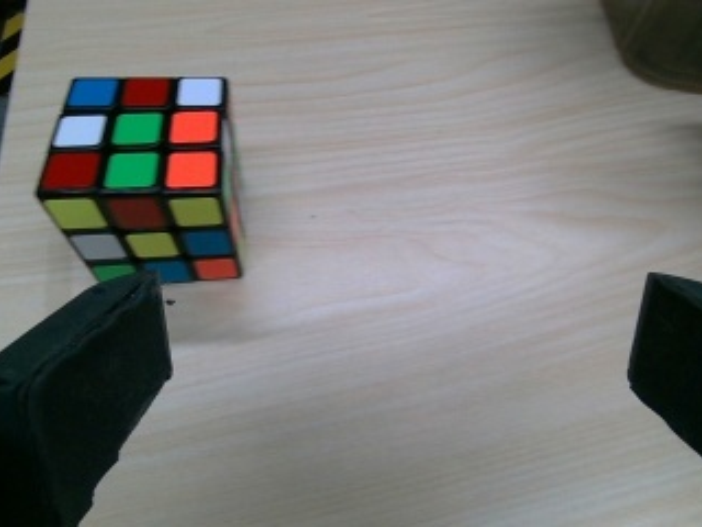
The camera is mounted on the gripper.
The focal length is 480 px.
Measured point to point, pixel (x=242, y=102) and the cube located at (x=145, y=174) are 4.6 inches apart.
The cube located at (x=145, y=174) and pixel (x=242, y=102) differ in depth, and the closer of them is the cube located at (x=145, y=174).
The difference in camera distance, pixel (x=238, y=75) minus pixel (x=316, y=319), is 2.9 inches.
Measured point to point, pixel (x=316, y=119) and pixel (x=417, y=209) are 2.9 inches apart.
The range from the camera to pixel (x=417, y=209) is 8.7 inches.
